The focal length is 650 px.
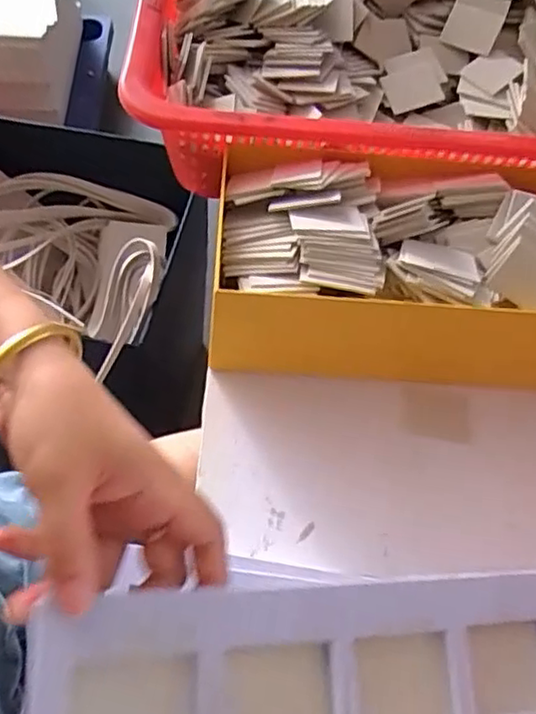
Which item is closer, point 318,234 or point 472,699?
point 472,699

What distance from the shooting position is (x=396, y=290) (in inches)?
18.70

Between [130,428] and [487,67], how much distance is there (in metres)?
0.540

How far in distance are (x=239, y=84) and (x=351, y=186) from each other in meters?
0.172

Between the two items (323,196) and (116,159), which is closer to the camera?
(323,196)

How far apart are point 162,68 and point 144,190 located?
1.491 ft

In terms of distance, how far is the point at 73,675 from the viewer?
0.907 ft

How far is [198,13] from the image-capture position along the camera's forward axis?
0.610 meters

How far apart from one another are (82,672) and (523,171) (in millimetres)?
468

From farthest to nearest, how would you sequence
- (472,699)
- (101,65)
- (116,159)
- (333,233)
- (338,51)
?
(101,65) > (116,159) > (338,51) > (333,233) > (472,699)

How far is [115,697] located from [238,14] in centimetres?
57.3

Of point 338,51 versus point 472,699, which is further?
point 338,51

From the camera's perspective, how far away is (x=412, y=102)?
62.5 cm

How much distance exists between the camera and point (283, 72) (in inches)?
22.97

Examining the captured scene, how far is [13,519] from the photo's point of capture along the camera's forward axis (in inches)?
19.56

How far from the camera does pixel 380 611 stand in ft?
1.102

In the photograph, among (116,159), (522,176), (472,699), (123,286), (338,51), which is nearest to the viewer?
(472,699)

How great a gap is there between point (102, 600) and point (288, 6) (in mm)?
537

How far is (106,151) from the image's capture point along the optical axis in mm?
954

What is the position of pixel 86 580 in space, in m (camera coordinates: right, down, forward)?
(-0.076, 0.092, 0.282)

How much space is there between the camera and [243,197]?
485 millimetres

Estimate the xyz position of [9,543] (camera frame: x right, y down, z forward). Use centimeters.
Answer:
(-11.5, 8.2, 29.7)

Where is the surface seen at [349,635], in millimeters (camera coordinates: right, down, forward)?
(38, 130, 327)
